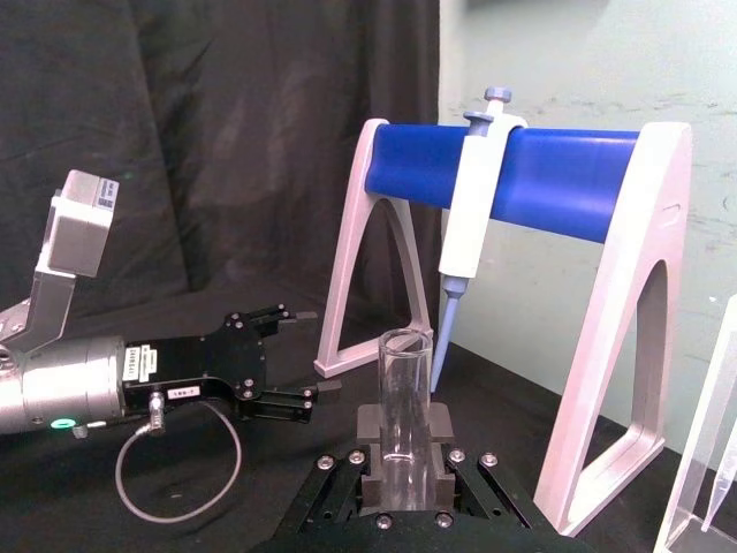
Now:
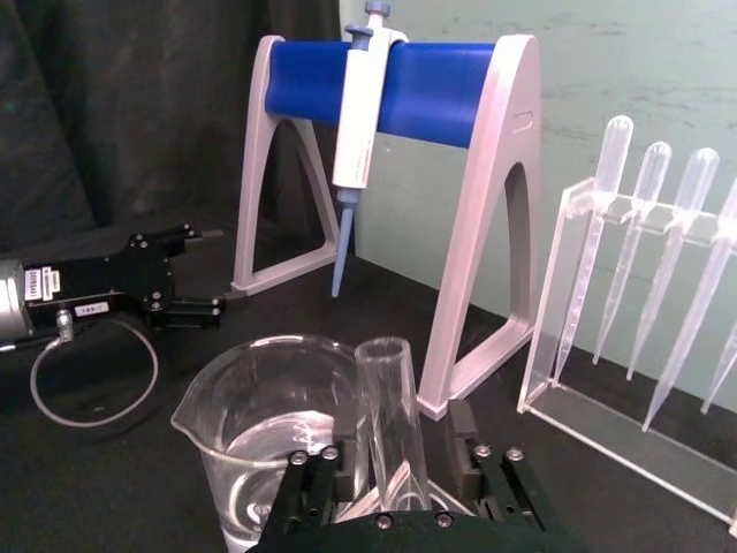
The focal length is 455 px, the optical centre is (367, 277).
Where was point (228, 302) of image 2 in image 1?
[320, 394]
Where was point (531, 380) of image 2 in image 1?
[675, 518]
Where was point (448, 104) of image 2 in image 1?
[577, 193]
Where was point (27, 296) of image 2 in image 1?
[124, 376]
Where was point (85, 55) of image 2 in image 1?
[198, 135]
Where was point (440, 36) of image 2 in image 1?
[536, 115]
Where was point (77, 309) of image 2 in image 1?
[170, 392]
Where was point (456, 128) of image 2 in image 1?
[587, 219]
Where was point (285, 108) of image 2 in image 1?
[386, 189]
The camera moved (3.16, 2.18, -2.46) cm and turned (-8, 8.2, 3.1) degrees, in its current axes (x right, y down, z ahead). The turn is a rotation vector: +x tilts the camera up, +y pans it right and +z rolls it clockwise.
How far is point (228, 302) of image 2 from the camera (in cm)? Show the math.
Match in image 1: (320, 394)
Lens distortion: small
With the camera's turn undone = (320, 394) rotated by (8, -8.2, -3.1) degrees = (260, 334)
Shift in x = 260 - 228 = 32 px
Pixels from centre = 260 - 367 = -107 px
Depth = (focal length * move right - pixels from centre * move ahead) / shift = (455 * 3.16 - (-107) * (-2.46)) / 32 = (1437.8 - 263.22) / 32 = 1174.58 / 32 = 36.7 cm
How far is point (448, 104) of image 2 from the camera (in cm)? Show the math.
Match in image 1: (577, 193)
Lens distortion: small
With the camera's turn undone = (577, 193) rotated by (8, -8.2, -3.1) degrees = (502, 122)
Shift in x = 502 - 448 = 54 px
Pixels from centre = 502 - 367 = 135 px
Depth = (focal length * move right - pixels from centre * move ahead) / shift = (455 * 3.16 - 135 * (-2.46)) / 54 = (1437.8 - (-332.1)) / 54 = 1769.9 / 54 = 32.8 cm
